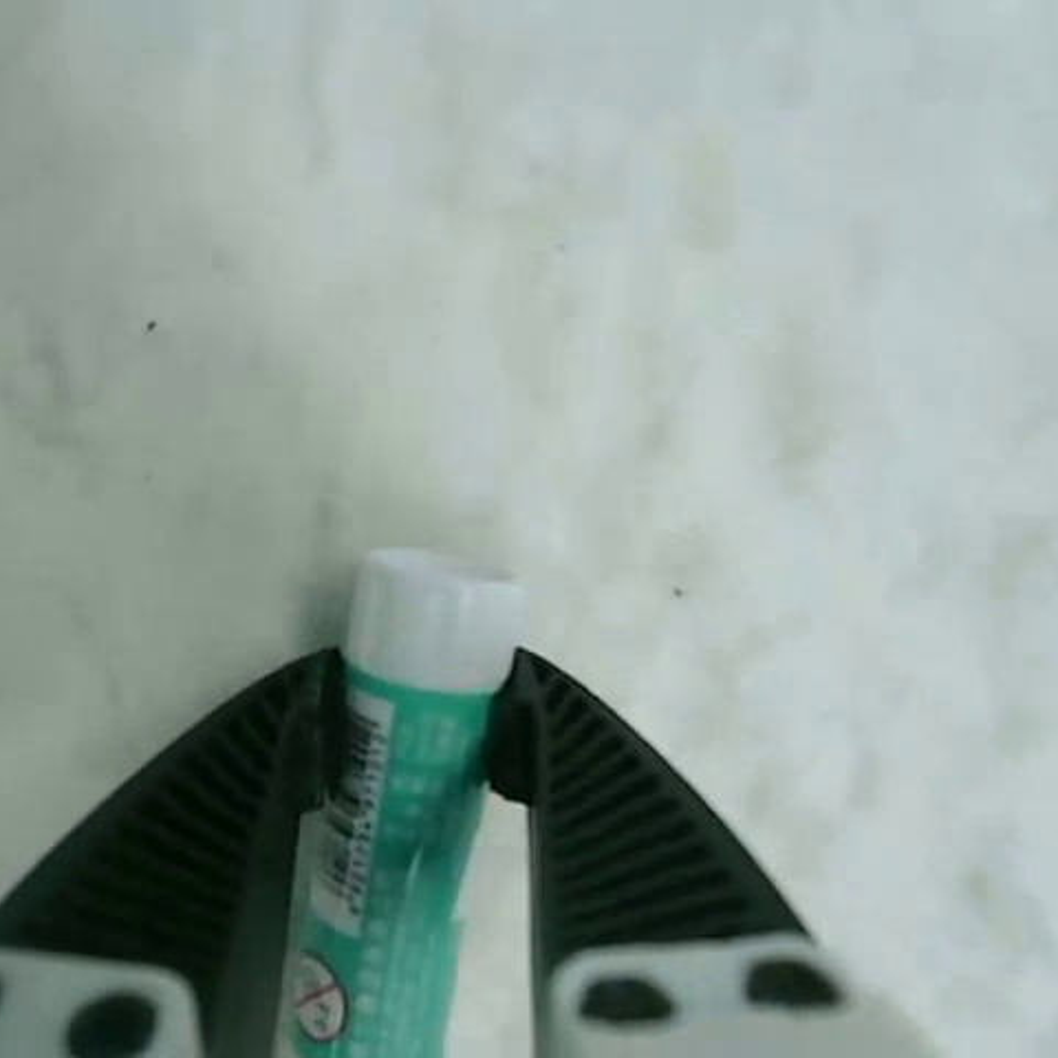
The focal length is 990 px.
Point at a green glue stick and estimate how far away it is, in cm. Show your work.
Pixel: (435, 622)
Edges: (330, 799), (477, 826)
Span in the image = √((477 - 330)² + (826 - 799)²) = 149 px
Actual span ≈ 1.9 cm
Depth = focal length × actual span / span in the image = 990 × 1.9 / 149 = 12.6 cm
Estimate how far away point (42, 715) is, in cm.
14.3
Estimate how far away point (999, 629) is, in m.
0.138
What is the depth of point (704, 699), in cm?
14.0
